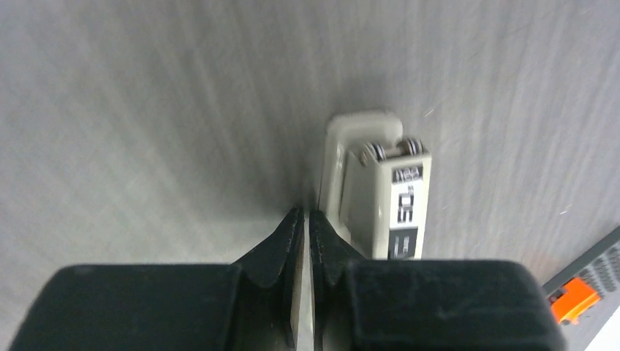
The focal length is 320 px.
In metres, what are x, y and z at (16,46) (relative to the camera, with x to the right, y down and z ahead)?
(-0.079, -0.035, 0.084)

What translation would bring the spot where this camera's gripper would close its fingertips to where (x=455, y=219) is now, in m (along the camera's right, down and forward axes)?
(0.094, 0.008, 0.049)

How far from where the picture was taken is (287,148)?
0.130m

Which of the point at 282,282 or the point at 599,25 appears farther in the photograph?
the point at 599,25

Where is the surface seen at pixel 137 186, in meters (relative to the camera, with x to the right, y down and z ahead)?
(-0.064, 0.003, 0.117)

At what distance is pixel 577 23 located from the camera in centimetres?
14.6

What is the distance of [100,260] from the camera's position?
0.419 feet

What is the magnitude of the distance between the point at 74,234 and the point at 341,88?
11.6 cm

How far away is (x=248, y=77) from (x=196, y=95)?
1.9 cm

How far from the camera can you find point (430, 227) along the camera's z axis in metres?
0.194

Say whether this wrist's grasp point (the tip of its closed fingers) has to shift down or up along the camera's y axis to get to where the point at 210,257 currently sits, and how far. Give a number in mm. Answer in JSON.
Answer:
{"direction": "down", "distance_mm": 19}

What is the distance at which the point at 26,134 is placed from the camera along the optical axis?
96 mm

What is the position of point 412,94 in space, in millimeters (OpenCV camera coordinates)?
(45, -36, 136)

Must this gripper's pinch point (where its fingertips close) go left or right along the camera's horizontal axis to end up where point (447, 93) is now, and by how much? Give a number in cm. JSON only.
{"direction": "right", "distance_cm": 6.5}

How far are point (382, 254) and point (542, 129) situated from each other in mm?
130

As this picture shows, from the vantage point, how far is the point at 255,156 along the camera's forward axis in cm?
12.6

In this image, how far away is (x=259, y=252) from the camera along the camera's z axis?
3.55 inches

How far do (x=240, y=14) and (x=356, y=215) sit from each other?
0.286ft

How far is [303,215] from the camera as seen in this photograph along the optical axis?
0.146 m

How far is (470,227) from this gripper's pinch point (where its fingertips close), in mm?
126

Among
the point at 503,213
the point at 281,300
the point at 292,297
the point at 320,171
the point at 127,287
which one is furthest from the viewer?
the point at 503,213

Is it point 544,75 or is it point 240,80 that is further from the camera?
point 544,75

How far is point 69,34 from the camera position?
0.087 meters

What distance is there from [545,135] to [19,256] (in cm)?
26.1

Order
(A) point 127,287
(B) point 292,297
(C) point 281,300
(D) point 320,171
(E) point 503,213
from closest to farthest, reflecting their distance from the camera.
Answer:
(A) point 127,287
(C) point 281,300
(B) point 292,297
(D) point 320,171
(E) point 503,213

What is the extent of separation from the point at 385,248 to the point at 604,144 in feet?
0.636

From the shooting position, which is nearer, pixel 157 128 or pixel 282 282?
pixel 282 282
